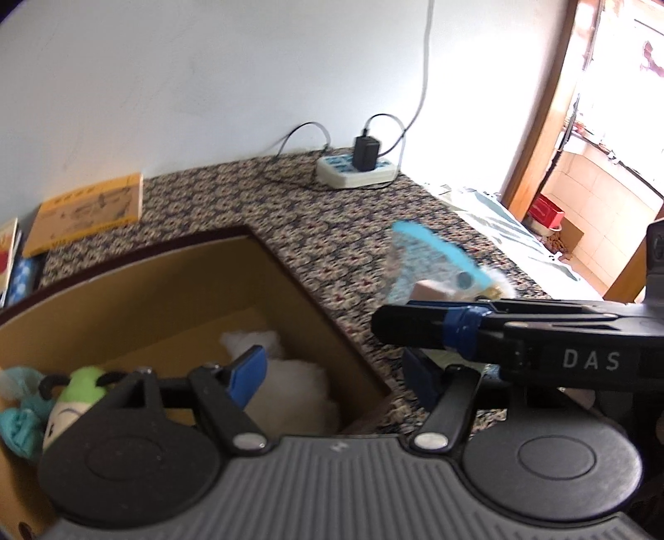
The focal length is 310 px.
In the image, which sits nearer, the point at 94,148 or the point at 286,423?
the point at 286,423

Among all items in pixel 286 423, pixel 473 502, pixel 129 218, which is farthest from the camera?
pixel 129 218

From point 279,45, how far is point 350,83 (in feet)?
0.694

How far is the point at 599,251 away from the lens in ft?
6.448

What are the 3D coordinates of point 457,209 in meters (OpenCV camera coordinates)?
(0.349, -0.201, 0.874)

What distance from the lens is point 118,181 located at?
19.08 inches

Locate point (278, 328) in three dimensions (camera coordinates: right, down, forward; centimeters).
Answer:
(-6.3, 5.1, 29.7)

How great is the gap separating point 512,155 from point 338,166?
1098 millimetres

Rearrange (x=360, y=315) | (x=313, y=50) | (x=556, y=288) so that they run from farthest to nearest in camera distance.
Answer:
1. (x=556, y=288)
2. (x=313, y=50)
3. (x=360, y=315)

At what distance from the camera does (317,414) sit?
208mm

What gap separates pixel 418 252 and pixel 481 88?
927 millimetres

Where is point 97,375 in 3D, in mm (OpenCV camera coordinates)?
(-205, 83, 188)

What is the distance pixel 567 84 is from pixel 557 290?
3.767 ft

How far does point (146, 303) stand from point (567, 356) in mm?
313

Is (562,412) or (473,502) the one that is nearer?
(473,502)

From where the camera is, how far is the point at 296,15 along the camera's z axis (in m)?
0.467

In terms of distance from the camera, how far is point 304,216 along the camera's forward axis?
0.494 meters

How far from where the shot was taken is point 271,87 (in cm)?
56.5

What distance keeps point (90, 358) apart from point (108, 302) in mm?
73

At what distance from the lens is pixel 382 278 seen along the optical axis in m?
0.420

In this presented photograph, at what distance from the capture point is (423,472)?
0.162ft

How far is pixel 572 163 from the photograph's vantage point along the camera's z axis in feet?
6.387

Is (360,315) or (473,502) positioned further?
(360,315)
